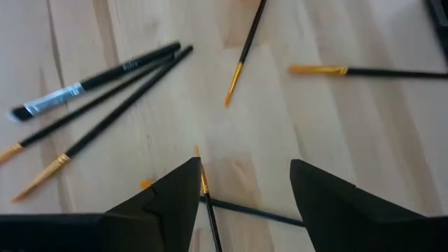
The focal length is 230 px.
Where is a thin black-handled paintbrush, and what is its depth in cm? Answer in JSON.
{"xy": [36, 107], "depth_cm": 16.5}
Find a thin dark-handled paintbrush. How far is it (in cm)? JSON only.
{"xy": [257, 18], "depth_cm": 20.7}
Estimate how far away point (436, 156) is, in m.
0.219
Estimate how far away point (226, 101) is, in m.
0.193
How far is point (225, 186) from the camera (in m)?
0.183
